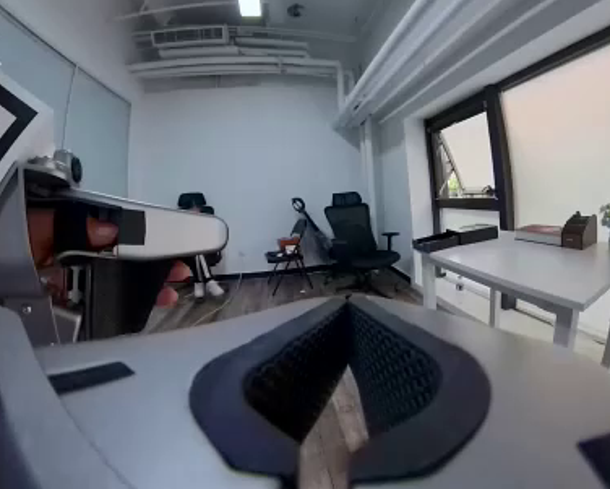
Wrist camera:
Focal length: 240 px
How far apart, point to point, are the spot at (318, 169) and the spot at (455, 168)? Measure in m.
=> ~1.71 metres
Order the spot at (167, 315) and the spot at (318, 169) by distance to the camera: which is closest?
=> The spot at (167, 315), I think.
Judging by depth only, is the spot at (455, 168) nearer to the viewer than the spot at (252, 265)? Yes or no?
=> Yes
